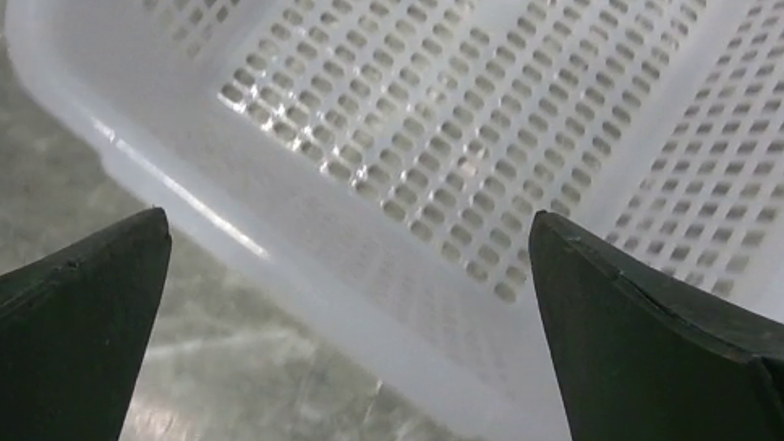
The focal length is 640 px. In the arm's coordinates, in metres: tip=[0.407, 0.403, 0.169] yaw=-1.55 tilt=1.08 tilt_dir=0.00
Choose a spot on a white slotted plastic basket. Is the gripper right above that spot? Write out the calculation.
White slotted plastic basket: at (365, 13)
Where the gripper would land: (347, 251)
Error right in the picture ≈ 0.007 m
Error up in the picture ≈ 0.118 m
Picture right, in the arm's axes = (cos(yaw), sin(yaw)) = (cos(-1.55), sin(-1.55)) = (0.021, -1.000)
Picture up, in the arm's axes = (-sin(yaw), cos(yaw)) = (1.000, 0.021)
Move = error right × picture right + error up × picture up = 0.007 × (0.021, -1.000) + 0.118 × (1.000, 0.021) = (0.118, -0.005) m
New position = tip + move = (0.407, 0.403) + (0.118, -0.005) = (0.525, 0.398) m
Length of the move = √(0.118² + (-0.005)²) = 0.118 m
Lined up (within 0.02 m)? 0.118 ≥ 0.02, so no
